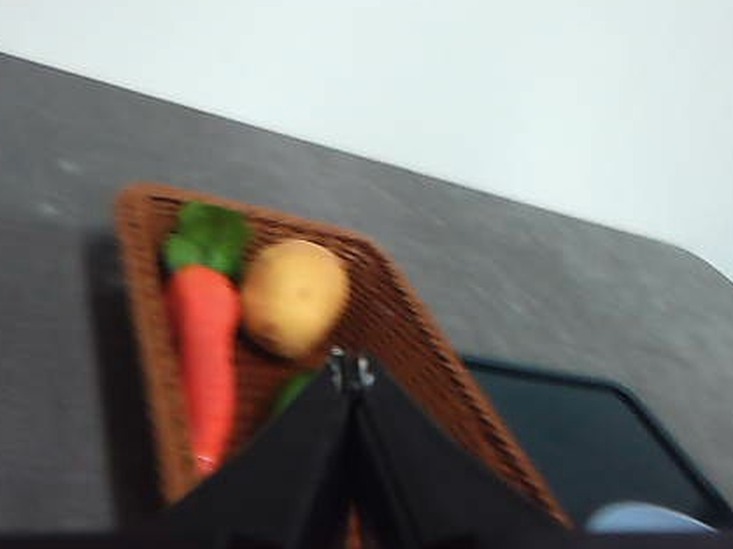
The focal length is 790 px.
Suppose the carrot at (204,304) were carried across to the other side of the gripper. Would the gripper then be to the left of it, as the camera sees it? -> Yes
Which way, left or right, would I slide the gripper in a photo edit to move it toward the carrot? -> Left
